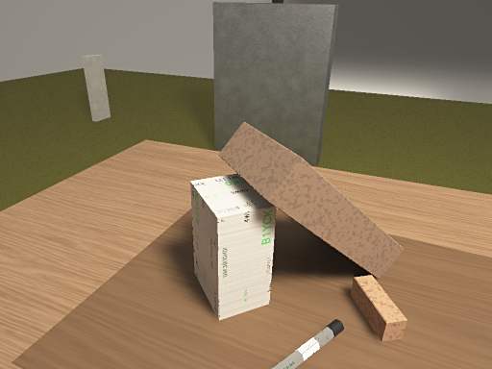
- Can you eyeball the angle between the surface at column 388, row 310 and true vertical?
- About 90 degrees.
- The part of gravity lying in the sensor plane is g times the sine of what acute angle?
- About 64 degrees.
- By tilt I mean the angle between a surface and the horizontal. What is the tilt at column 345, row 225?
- About 90 degrees.
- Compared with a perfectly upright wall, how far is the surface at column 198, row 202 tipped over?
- About 1 degree.
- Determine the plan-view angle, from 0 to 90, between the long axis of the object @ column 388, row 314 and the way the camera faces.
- About 13 degrees.
